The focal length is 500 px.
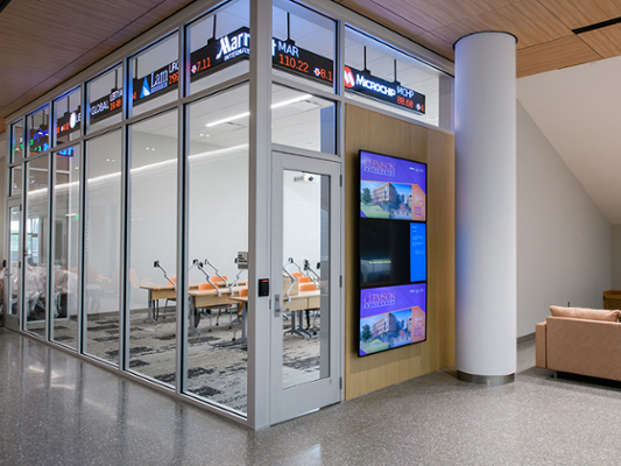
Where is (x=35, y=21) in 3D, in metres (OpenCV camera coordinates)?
(-2.69, -2.07, 4.97)

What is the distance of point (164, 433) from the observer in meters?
3.86

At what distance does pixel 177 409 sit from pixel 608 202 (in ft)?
33.0

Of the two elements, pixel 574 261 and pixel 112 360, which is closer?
pixel 112 360

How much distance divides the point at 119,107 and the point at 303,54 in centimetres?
253

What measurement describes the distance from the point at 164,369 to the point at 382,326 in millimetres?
2206

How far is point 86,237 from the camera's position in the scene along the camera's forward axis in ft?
20.9

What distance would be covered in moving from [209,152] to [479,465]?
3317 millimetres

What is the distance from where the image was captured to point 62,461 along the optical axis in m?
3.39

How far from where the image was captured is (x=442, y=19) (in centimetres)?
483

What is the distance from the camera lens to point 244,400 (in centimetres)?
425

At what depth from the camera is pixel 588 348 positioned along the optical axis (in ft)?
17.1

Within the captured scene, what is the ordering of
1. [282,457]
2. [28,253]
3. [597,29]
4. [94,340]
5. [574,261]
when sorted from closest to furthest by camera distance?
[282,457] < [597,29] < [94,340] < [28,253] < [574,261]

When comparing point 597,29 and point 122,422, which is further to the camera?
point 597,29

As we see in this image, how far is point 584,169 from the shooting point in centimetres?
970

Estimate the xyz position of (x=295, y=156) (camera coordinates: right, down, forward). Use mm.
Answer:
(-128, -647, 4279)

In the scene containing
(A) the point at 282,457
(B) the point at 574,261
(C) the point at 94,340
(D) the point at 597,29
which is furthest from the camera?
(B) the point at 574,261

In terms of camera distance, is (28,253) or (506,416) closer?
(506,416)

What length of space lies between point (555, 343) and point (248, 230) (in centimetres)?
365

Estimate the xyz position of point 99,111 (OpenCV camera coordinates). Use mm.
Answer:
(-2562, -1479, 6162)

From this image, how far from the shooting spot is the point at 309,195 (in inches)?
174

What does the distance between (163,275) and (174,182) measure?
3.08 feet

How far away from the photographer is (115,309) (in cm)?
570
